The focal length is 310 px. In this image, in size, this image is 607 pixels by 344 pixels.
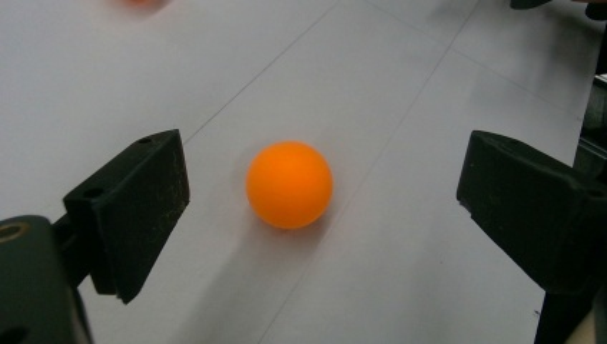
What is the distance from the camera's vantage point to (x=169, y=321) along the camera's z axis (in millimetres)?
131

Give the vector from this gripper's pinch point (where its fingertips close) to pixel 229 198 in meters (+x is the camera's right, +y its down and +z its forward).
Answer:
(-0.042, 0.018, 0.052)

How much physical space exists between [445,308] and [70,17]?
28.0 centimetres

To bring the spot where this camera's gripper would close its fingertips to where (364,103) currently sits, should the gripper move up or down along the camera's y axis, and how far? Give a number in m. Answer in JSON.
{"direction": "up", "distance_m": 0.040}

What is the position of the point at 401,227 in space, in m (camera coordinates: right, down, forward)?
(0.053, 0.029, 0.166)

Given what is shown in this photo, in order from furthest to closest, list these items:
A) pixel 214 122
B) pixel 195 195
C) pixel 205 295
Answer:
pixel 214 122
pixel 195 195
pixel 205 295

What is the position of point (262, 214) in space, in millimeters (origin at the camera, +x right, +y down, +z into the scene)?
(-18, 18, 136)

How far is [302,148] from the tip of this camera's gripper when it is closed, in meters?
0.03

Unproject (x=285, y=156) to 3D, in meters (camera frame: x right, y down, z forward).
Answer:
(-0.007, -0.006, 0.132)

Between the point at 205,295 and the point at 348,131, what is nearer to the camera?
the point at 205,295

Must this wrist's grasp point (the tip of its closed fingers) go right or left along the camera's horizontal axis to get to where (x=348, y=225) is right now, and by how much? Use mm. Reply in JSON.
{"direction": "right", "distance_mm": 19}

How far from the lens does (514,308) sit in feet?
0.51

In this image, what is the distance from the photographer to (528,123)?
0.707 ft

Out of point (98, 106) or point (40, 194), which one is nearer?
point (40, 194)

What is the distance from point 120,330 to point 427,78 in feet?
0.76

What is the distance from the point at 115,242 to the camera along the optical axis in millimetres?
64

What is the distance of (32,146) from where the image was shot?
15.7 cm

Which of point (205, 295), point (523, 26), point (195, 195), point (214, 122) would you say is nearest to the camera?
point (205, 295)

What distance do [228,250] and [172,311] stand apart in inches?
1.35

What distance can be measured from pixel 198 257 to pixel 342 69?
0.15 m

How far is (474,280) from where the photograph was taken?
0.519 feet

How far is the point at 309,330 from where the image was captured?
137 millimetres

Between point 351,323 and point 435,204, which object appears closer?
point 351,323

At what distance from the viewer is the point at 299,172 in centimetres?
13.0

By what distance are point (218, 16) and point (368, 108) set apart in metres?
0.12

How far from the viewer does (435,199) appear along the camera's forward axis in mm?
177

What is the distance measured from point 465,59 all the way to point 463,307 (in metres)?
0.18
